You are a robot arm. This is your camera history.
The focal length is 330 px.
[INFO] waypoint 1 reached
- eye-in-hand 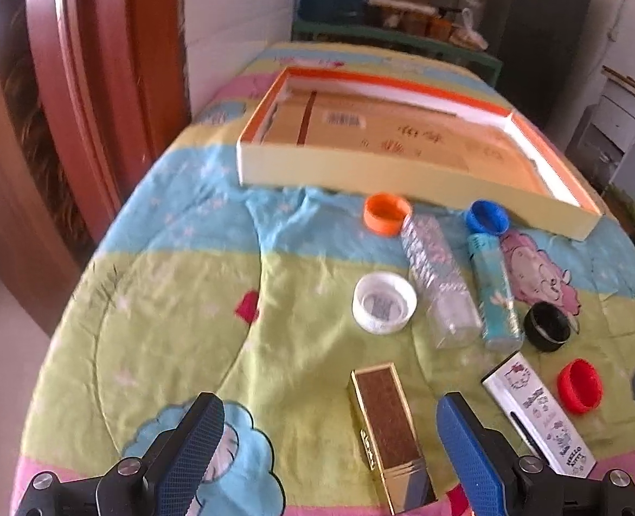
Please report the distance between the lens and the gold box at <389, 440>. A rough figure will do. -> The camera is 4 in from the gold box at <389, 440>.
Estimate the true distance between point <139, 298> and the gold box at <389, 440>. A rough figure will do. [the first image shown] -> About 6 in apart.
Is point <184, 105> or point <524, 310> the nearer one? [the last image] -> Point <524, 310>.
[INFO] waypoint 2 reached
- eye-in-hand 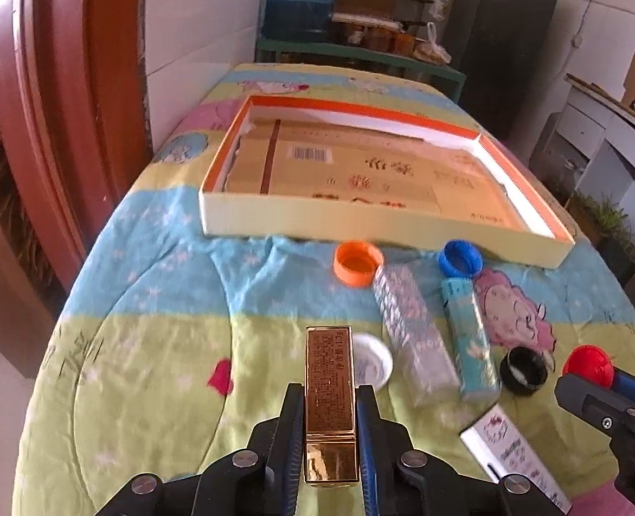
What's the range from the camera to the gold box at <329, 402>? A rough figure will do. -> The camera is 4 in from the gold box at <329, 402>.
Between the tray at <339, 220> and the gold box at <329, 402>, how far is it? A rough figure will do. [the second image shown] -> Straight line: 5 in.
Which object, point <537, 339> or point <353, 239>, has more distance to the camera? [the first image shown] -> That would be point <353, 239>.
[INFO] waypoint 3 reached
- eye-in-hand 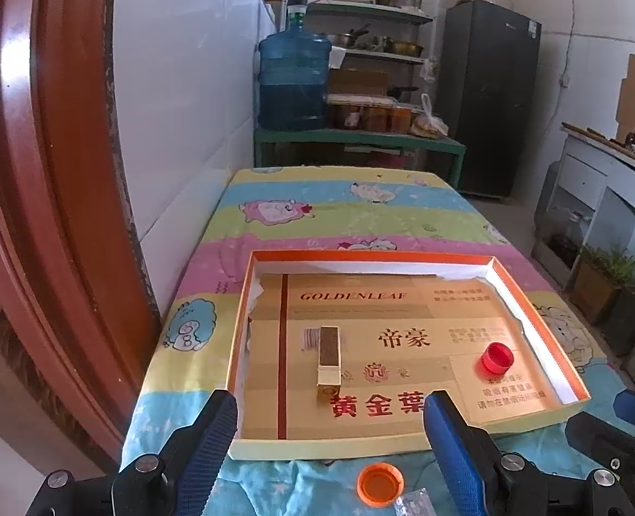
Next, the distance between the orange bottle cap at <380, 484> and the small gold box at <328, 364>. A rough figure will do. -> I'd say 4 in.
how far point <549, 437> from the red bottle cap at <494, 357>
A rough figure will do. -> Roughly 4 in in a straight line.
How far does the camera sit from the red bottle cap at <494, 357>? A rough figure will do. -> That's 11 in.
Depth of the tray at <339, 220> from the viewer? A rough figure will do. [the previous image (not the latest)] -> I'd estimate 8 in.
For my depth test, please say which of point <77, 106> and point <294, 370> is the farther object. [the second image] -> I think point <77, 106>.
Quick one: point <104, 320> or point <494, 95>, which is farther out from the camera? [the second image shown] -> That's point <494, 95>.
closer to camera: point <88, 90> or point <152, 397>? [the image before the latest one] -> I'd say point <152, 397>.
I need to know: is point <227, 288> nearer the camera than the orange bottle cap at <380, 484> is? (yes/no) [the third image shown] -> no
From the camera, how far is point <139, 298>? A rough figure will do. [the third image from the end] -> About 6 in from the camera.
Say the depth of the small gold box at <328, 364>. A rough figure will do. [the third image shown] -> Its depth is about 10 in.
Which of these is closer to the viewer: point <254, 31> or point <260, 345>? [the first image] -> Point <260, 345> is the nearer one.
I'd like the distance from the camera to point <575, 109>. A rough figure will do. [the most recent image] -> Depth: 63 in.
